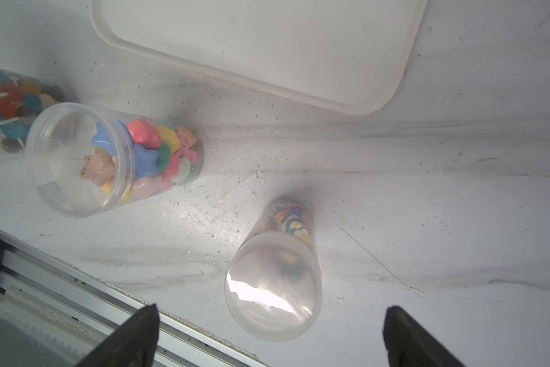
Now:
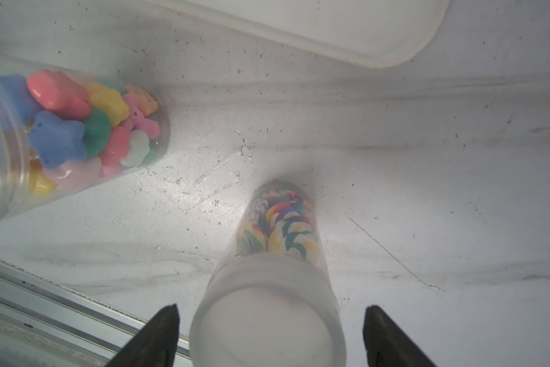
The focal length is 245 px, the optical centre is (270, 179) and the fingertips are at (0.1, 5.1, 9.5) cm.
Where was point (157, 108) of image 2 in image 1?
[196, 142]
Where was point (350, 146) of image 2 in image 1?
[339, 171]
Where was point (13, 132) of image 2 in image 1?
[129, 155]
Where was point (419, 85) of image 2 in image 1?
[389, 126]
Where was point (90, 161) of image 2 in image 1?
[156, 177]
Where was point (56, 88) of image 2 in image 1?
[144, 130]
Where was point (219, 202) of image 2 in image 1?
[238, 214]
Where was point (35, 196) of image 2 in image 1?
[128, 196]
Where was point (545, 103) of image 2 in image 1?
[486, 140]
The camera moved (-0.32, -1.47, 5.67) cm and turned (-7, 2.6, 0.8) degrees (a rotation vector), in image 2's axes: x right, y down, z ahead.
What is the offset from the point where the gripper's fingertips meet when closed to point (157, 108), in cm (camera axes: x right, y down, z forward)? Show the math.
Same point in image 1: (196, 142)
Lens distortion: small
Corrected for the turn = (196, 142) rotated by (7, -2.6, -0.8) degrees = (181, 111)
Shift in x = 181 - 157 = 24 px
Pixels from centre = 181 - 270 = -89 px
Depth = (focal length · move right - pixels from centre · move ahead) / shift = (245 · (-0.32) - (-89) · 5.67) / 24 = (-78.4 - (-504.63)) / 24 = 426.23 / 24 = 17.8 cm
Right of the camera ≈ -8.2 cm
Down from the camera ≈ -4.8 cm
Offset = (right, down, depth) - fingertips = (-8.2, -4.8, 17.8) - (0.1, 5.1, 9.5) = (-8.3, -9.9, 8.3) cm
Would the fingertips close on that exact spot? no
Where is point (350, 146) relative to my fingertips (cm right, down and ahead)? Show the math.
Same point in image 1: (339, 171)
Lens distortion: small
Corrected for the turn = (339, 171) rotated by (7, -2.6, -0.8) degrees = (328, 140)
Shift in x = 328 - 350 = -22 px
Pixels from centre = 328 - 270 = 58 px
Depth = (focal length · move right - pixels from centre · move ahead) / shift = (245 · (-0.32) - 58 · 5.67) / (-22) = (-78.4 - 328.86) / (-22) = -407.26 / (-22) = 18.5 cm
Right of the camera ≈ 6.0 cm
Down from the camera ≈ -2.3 cm
Offset = (right, down, depth) - fingertips = (6.0, -2.3, 18.5) - (0.1, 5.1, 9.5) = (5.9, -7.4, 9.0) cm
Would the fingertips close on that exact spot? no
